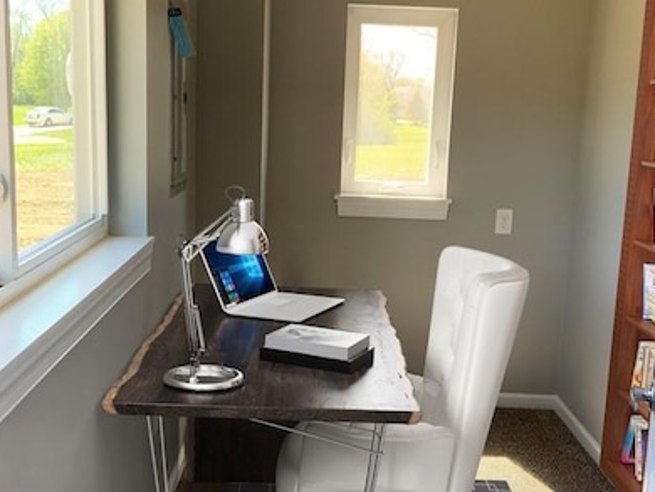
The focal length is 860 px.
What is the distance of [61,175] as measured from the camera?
84.2 inches

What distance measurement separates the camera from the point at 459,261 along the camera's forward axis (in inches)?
107

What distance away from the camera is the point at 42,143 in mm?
1961

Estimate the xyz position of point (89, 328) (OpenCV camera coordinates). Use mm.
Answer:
(-516, 179, 1879)

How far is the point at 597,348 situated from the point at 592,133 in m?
0.94

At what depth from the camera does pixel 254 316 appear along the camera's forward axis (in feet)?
8.61

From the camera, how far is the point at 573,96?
393 cm

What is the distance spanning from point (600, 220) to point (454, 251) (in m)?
1.16

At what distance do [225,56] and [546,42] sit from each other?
1.46m

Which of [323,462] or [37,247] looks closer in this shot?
[37,247]

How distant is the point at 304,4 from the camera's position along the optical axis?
3835 millimetres

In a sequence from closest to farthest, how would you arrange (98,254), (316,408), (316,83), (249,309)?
(316,408)
(98,254)
(249,309)
(316,83)

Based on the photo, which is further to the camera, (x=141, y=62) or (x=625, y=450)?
(x=625, y=450)

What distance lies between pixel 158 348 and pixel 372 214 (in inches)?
73.2

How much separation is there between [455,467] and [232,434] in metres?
1.12

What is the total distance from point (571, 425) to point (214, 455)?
5.50ft

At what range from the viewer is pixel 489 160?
156 inches

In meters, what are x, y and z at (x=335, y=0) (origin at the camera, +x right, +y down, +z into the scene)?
(0.03, -1.08, 3.84)

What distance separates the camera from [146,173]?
2486 millimetres

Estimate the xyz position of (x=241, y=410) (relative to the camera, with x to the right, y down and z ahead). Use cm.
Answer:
(-19, 35, 185)

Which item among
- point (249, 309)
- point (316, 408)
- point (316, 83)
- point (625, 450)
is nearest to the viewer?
point (316, 408)

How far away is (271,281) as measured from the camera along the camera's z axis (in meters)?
2.96

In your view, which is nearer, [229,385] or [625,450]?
[229,385]
